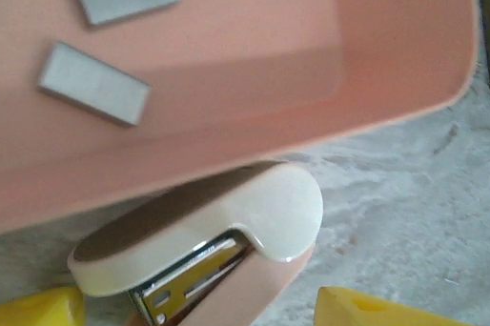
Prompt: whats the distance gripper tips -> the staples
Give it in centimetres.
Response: 6.3 centimetres.

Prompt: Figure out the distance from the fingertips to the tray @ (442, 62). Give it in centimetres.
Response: 10.2 centimetres.

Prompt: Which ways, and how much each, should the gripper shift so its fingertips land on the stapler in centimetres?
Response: Right: 0.2 centimetres, up: 1.3 centimetres and forward: 0.5 centimetres.

